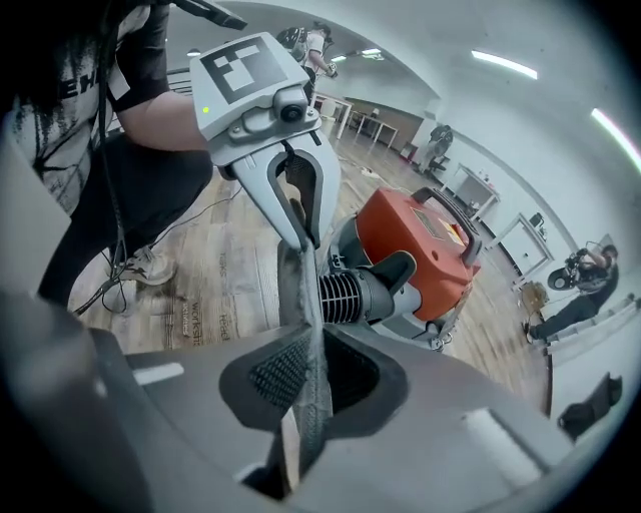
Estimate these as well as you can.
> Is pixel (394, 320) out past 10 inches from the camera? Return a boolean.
False
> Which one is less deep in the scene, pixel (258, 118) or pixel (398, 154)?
Pixel (258, 118).
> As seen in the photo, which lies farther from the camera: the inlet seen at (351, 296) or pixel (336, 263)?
Pixel (336, 263).
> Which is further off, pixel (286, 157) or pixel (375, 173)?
Pixel (375, 173).
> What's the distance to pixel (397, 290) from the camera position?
5.7 inches.
